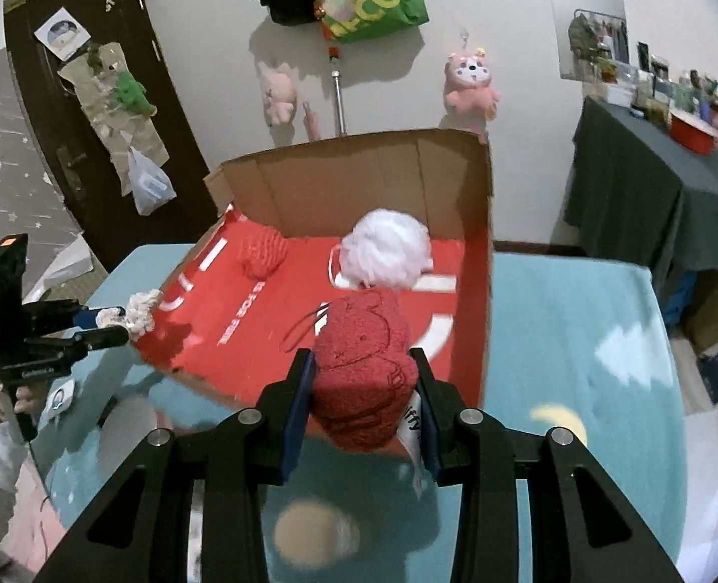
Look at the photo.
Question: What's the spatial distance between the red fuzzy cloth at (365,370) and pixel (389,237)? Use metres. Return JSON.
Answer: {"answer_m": 0.207}

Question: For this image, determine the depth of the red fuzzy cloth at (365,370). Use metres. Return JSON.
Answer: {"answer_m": 0.099}

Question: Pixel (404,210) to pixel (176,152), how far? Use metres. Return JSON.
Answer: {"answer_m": 1.511}

